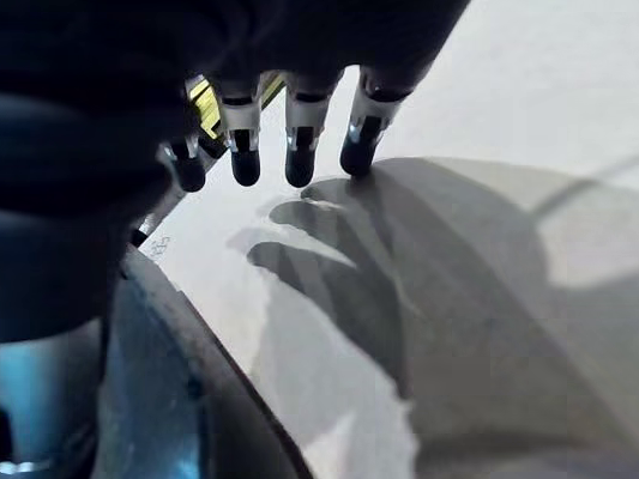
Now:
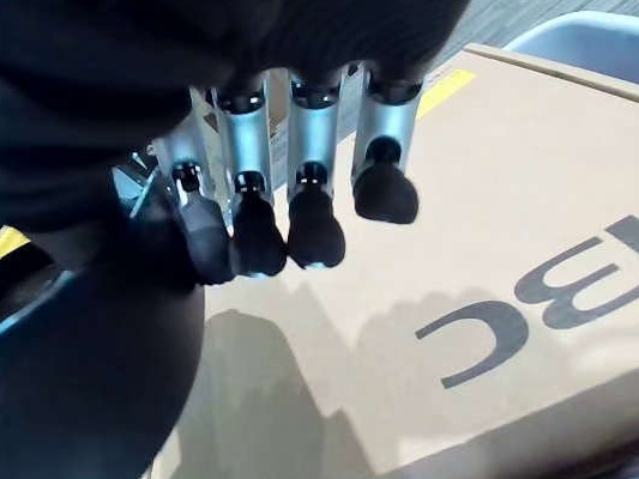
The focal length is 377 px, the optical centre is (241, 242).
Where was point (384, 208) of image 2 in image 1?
moved
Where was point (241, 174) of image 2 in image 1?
moved
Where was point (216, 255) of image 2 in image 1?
moved
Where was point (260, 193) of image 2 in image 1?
moved
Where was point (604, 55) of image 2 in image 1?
out of view
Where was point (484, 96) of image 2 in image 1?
out of view
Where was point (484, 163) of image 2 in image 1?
out of view
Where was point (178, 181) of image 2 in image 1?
moved
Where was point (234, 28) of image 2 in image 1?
on the gripper
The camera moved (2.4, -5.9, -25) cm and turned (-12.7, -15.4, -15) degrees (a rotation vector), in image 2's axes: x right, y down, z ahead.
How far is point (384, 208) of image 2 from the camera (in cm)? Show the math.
Match in image 1: it moved, so can't triangulate
Depth by eye ≈ 10.3 cm
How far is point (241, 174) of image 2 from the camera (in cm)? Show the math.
Match in image 1: it moved, so can't triangulate
Depth by eye ≈ 11.2 cm
